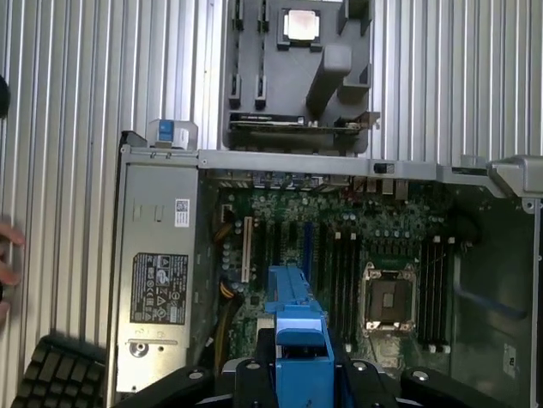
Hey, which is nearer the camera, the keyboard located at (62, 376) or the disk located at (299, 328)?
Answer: the disk
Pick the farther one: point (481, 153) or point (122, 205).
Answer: point (481, 153)
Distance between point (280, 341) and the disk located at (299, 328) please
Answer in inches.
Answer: 0.3 inches
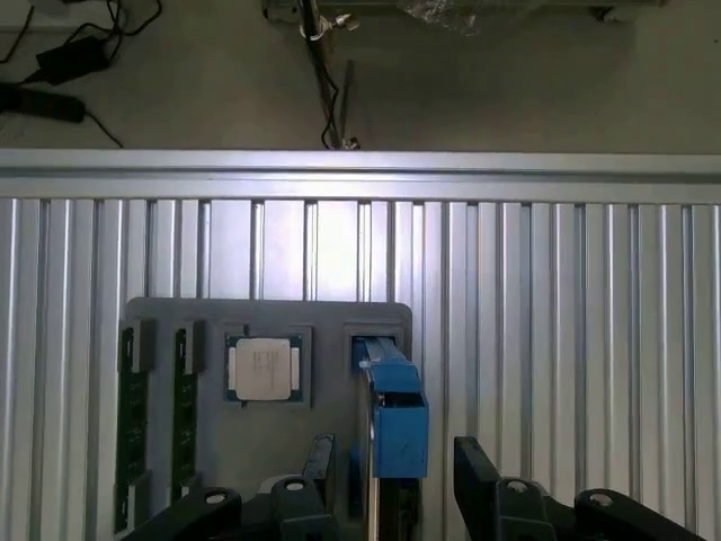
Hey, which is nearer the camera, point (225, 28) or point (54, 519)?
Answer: point (54, 519)
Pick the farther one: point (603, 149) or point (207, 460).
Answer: point (603, 149)
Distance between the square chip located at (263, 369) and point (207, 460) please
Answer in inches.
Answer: 3.2 inches
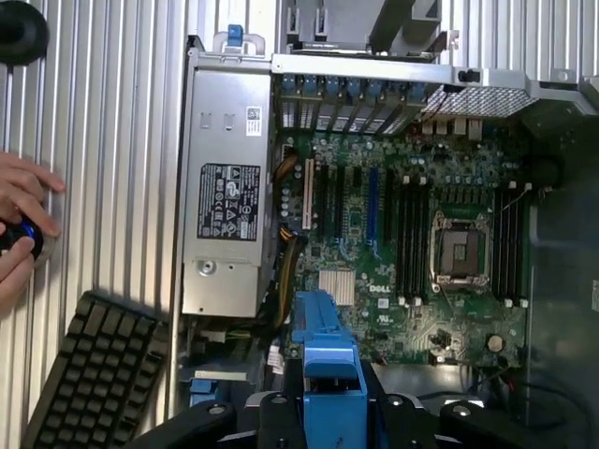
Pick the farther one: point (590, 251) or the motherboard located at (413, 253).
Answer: the motherboard located at (413, 253)
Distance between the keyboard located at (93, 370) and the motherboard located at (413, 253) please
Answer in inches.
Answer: 16.3 inches
